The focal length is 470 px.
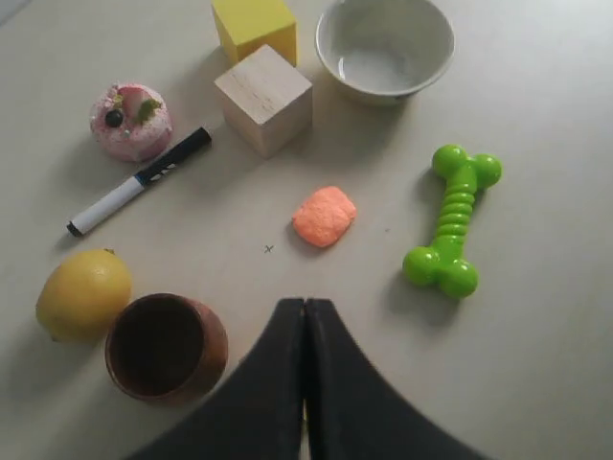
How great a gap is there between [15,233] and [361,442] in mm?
438

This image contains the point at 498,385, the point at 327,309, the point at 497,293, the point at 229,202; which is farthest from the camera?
the point at 229,202

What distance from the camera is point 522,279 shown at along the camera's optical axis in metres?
0.40

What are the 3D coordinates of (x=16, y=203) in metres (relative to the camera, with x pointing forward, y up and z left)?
(0.426, 0.004, 0.257)

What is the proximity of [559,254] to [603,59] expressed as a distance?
0.22 metres

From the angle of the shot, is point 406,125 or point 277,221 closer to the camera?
point 277,221

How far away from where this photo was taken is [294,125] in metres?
0.43

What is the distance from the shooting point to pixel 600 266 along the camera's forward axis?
1.312 ft

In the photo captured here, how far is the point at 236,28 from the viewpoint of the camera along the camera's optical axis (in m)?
0.42

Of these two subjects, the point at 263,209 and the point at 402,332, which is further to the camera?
the point at 263,209

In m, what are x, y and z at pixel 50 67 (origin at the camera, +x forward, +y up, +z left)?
(0.483, 0.143, 0.258)

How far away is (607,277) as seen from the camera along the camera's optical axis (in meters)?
0.40

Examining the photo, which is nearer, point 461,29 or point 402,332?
point 402,332

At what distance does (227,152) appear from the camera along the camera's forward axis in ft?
1.46

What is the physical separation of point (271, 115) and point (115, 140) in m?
0.14

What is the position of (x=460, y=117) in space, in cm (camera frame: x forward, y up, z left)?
(45.7, 8.8, -15.0)

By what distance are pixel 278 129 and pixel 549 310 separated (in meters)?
0.27

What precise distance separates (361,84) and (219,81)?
0.467 feet

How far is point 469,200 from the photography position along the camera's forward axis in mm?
398

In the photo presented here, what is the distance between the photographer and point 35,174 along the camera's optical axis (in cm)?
43.6

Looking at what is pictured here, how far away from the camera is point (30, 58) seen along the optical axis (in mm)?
487

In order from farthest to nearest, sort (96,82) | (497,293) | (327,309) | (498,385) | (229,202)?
1. (96,82)
2. (229,202)
3. (497,293)
4. (498,385)
5. (327,309)

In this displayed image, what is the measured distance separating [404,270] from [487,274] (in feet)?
0.24
